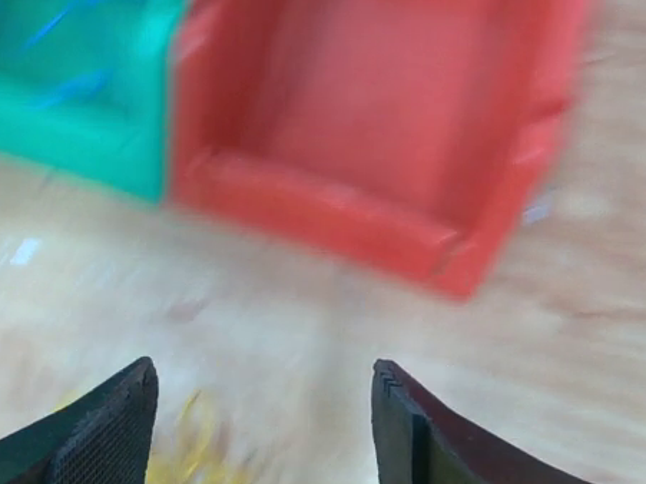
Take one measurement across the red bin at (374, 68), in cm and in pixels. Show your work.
True size ~ 12.1 cm
Edges: (177, 38), (561, 132)
Size in the image = sqrt((561 - 177)**2 + (132 - 38)**2) = 395 px
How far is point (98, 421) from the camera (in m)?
0.101
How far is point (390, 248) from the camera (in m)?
0.222
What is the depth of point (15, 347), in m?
0.264
